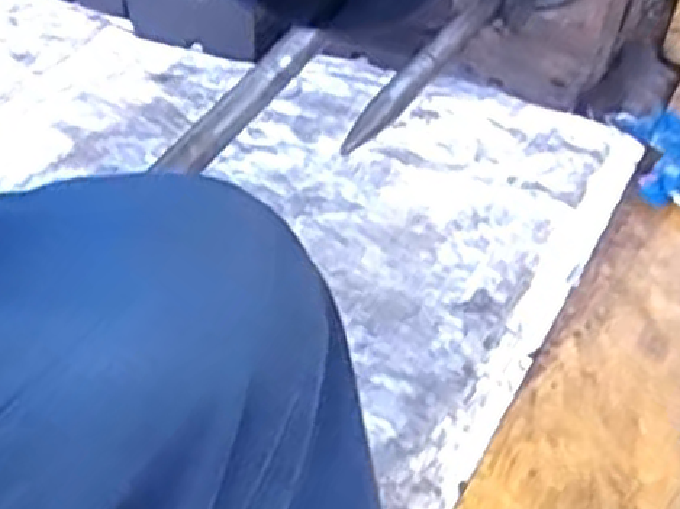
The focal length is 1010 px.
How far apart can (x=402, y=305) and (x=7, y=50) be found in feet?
2.295

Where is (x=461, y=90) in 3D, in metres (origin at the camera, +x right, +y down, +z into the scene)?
(0.155, -0.209, 1.279)

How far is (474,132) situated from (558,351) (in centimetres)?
35.0

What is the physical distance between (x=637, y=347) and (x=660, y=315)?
62 mm

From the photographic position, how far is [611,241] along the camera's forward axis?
3.521ft

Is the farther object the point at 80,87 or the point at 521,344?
the point at 80,87

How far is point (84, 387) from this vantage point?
38.1cm

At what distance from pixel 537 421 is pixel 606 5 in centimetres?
56.0

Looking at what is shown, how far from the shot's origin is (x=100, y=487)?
40.0 centimetres

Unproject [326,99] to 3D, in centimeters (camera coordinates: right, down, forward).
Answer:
(-1.7, -20.1, 130.6)

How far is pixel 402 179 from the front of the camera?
1.171m

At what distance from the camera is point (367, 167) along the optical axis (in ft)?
3.891

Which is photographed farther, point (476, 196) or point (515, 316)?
point (476, 196)

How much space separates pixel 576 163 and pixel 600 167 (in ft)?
0.092

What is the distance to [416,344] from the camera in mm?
958

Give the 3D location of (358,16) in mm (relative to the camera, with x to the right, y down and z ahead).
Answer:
(6, -72, 305)

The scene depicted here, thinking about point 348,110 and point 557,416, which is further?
point 348,110

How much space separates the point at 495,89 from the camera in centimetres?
126.6

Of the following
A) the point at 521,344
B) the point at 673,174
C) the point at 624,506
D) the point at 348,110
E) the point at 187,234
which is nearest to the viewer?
the point at 187,234

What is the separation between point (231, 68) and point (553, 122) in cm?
43.8

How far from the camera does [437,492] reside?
847mm

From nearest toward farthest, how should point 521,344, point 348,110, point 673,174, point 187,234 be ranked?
point 187,234
point 521,344
point 673,174
point 348,110

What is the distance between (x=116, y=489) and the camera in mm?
401
